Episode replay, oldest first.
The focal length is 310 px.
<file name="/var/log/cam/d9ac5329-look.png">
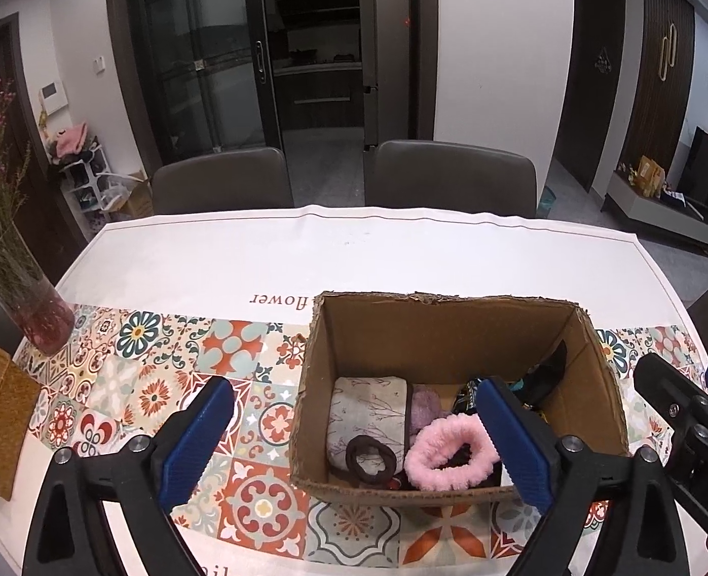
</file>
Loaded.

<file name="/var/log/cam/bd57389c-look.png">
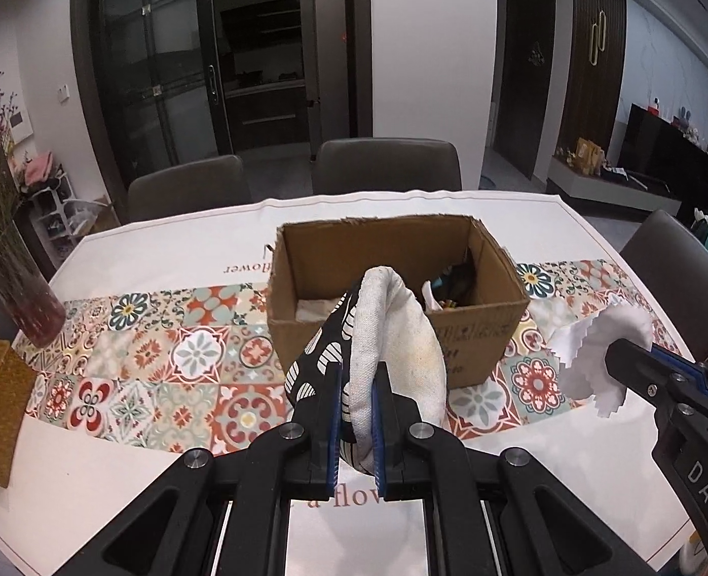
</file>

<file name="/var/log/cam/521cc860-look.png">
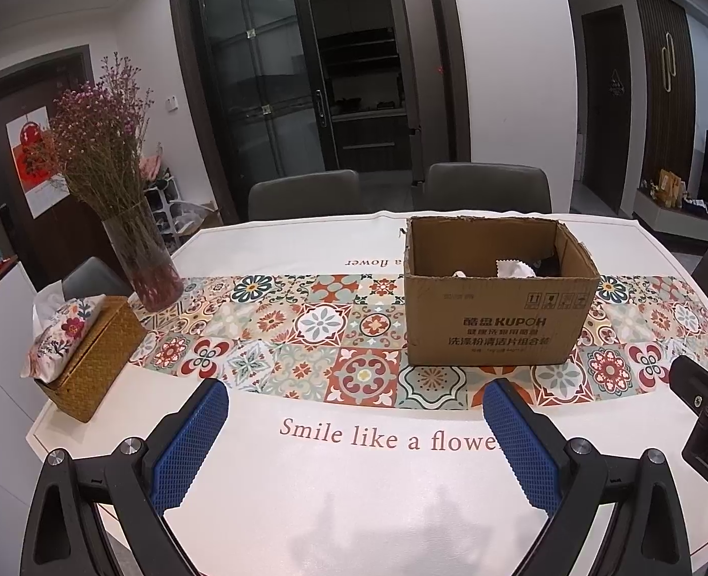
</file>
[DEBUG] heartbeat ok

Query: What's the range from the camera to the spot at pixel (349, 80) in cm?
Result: 327.4
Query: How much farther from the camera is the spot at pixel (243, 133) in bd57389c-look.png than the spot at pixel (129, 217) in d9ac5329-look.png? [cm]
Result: 167.6
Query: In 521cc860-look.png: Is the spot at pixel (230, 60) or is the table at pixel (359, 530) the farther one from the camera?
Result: spot at pixel (230, 60)
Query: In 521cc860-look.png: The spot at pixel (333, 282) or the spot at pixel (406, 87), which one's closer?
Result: spot at pixel (333, 282)
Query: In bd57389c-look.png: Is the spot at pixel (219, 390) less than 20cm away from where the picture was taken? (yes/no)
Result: No
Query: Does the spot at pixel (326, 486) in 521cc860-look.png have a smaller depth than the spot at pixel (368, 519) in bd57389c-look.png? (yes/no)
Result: No
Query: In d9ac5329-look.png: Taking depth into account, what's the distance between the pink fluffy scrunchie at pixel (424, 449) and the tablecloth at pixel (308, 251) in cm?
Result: 38.2
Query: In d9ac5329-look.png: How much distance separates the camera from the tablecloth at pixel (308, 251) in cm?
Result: 53.4
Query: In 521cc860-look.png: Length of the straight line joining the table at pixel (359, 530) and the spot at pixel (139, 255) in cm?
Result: 65.6
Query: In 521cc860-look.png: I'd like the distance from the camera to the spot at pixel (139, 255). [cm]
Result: 56.6
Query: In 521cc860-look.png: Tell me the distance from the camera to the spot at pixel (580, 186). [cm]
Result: 285.0
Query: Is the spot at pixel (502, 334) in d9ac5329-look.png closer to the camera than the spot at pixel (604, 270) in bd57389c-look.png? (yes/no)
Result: Yes
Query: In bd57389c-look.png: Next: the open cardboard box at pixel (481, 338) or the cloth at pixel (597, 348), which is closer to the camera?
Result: cloth
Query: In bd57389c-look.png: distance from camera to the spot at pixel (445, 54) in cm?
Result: 109.8
